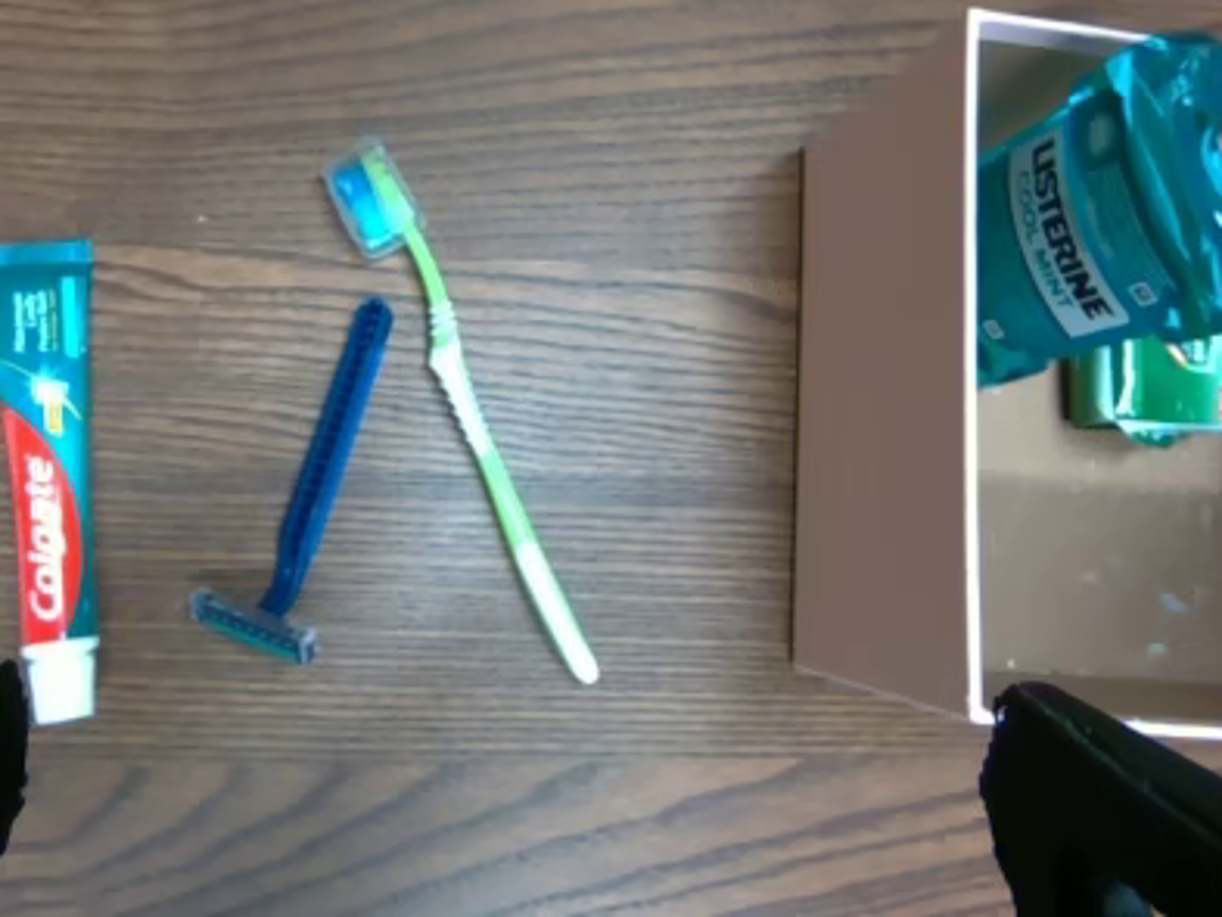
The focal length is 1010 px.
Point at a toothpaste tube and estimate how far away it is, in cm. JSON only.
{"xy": [32, 275], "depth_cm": 31.3}
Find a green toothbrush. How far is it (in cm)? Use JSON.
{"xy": [362, 181], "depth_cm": 33.1}
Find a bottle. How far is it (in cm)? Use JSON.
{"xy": [1158, 197], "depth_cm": 24.2}
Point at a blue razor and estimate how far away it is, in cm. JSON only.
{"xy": [259, 623], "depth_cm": 30.8}
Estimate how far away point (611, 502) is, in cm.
33.7
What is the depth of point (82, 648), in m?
0.289
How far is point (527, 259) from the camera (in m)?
0.347
